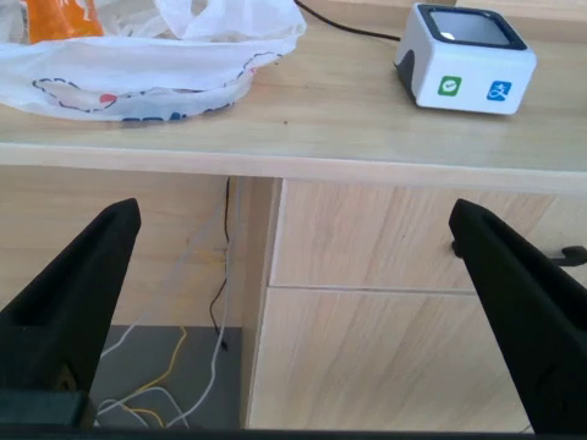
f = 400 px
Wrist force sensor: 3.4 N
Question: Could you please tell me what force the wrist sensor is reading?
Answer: 3.4 N

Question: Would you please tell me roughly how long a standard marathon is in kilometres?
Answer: About 42 kilometres

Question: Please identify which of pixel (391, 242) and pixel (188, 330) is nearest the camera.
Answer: pixel (391, 242)

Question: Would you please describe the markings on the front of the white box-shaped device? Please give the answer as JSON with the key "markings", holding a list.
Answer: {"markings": ["green square with a white symbol", "blue square with a white symbol"]}

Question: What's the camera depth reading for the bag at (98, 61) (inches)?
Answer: 11.6 inches

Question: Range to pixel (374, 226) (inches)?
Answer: 14.3 inches

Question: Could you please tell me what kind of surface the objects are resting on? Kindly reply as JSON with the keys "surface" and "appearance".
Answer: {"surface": "countertop", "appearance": "light wood grain"}

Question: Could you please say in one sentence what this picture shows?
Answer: A robot's black gripper fingers are in front of a light wooden counter that holds a white plastic bag and a small white device, with cabinet panels and loose cables below.

